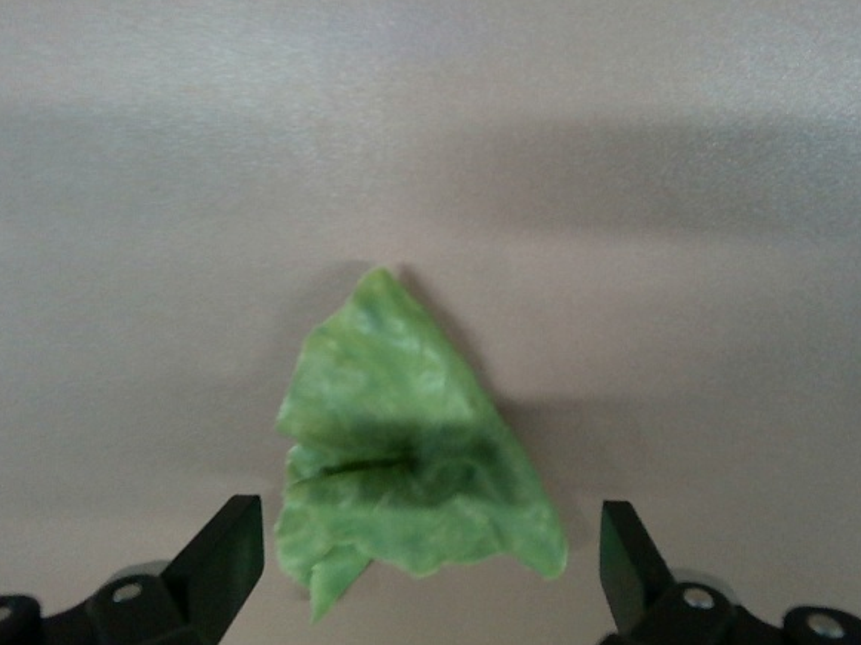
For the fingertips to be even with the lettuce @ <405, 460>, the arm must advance 2.1 centimetres.
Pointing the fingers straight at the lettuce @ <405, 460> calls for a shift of 1.0 centimetres to the left and 1.3 centimetres up.
